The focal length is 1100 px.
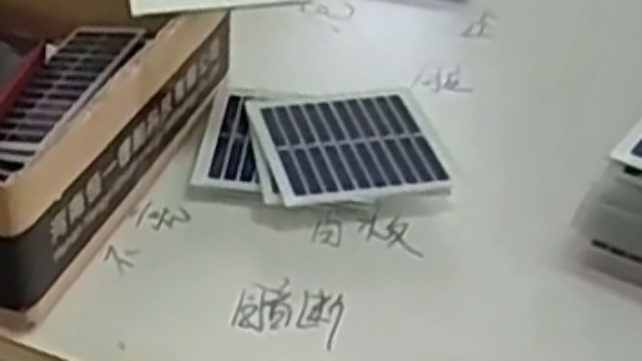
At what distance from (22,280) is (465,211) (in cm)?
21.1

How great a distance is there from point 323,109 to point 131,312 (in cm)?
16.3

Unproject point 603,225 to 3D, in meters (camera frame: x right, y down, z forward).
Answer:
(0.122, 0.019, 0.507)

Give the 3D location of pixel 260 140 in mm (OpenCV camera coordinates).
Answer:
(-31, -20, 555)

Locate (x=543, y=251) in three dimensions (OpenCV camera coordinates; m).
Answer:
(0.102, 0.032, 0.533)

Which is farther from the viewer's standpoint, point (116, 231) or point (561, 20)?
point (561, 20)

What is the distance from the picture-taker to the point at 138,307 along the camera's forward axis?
47.2 cm

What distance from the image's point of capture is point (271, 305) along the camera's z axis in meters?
0.478

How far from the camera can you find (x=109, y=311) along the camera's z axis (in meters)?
0.467

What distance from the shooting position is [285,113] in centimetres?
57.3

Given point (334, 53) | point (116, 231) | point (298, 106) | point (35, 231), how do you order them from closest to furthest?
1. point (35, 231)
2. point (116, 231)
3. point (298, 106)
4. point (334, 53)

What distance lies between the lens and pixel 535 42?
2.457ft

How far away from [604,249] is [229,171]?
17.8 cm

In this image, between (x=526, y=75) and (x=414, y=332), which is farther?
(x=526, y=75)

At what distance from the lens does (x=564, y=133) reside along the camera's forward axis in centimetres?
75.7

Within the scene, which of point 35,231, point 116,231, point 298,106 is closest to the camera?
point 35,231

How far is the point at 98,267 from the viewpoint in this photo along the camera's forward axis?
1.623 ft

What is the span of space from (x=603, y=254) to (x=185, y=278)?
185 millimetres

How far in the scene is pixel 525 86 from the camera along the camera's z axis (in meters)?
0.751

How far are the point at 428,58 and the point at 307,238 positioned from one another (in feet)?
0.729

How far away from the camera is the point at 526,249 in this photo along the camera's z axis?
0.532 m

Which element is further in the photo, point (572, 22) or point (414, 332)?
point (572, 22)

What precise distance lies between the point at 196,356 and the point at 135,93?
0.124 meters
